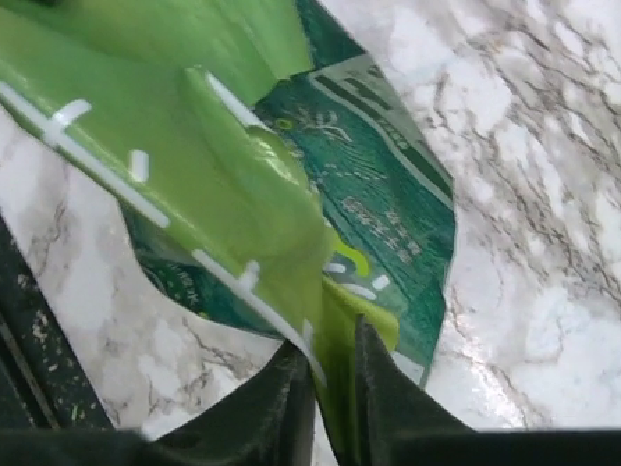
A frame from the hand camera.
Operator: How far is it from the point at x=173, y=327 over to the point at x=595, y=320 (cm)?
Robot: 22.8 centimeters
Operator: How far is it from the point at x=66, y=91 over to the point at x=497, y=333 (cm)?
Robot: 24.1 centimeters
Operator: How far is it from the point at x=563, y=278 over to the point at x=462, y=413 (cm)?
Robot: 9.1 centimeters
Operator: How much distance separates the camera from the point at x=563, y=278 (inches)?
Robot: 11.2 inches
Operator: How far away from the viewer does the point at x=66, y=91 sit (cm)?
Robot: 11.5 centimeters
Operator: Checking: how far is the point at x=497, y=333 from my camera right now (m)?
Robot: 0.285 meters
